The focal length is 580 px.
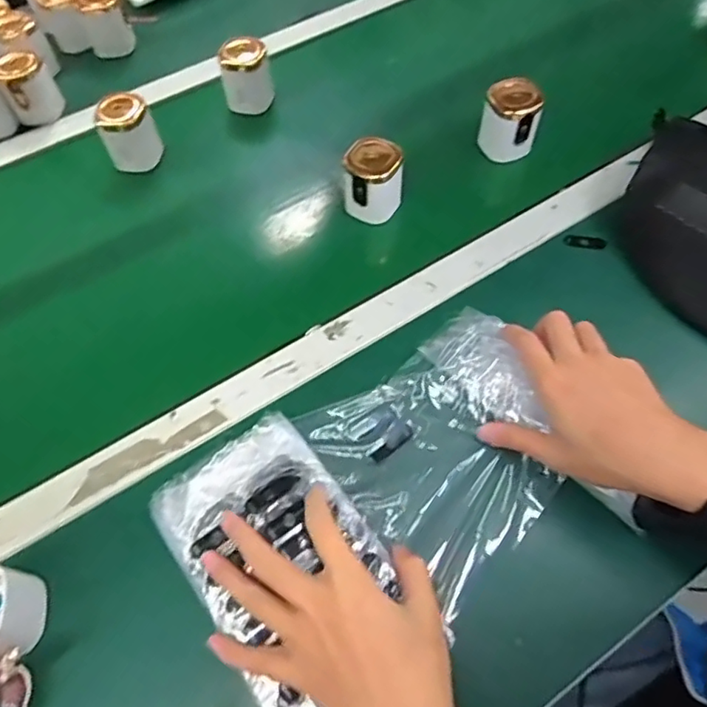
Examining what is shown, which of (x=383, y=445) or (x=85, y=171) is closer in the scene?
(x=383, y=445)

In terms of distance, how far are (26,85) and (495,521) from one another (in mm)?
705

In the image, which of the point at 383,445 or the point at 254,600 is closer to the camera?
the point at 254,600

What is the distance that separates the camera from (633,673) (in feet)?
1.756

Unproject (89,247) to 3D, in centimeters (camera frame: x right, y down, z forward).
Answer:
(-31.8, -12.9, 68.6)

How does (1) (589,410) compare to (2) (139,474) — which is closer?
(1) (589,410)

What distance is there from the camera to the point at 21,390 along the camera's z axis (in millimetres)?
622

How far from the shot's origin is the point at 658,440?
404 mm

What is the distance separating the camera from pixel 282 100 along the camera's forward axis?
723 millimetres

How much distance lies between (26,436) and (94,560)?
208mm

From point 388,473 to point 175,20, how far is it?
765mm

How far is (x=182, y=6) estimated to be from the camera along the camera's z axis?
0.846m

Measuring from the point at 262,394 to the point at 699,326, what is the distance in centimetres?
40.9

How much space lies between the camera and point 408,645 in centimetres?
36.9

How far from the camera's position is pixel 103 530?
484 mm

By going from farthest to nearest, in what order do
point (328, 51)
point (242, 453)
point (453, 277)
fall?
1. point (328, 51)
2. point (453, 277)
3. point (242, 453)

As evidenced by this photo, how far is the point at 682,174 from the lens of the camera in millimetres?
568

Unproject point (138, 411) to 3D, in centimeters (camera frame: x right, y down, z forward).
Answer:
(-23.8, 6.2, 64.9)

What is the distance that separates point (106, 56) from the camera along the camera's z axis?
0.781m

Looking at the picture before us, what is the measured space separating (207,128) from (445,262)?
353 millimetres

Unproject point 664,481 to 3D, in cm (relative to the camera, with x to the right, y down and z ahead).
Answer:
(20.6, 8.2, 40.2)

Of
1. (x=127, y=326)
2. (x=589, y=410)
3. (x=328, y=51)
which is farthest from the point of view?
(x=328, y=51)

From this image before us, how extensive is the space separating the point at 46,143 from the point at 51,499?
0.423 metres
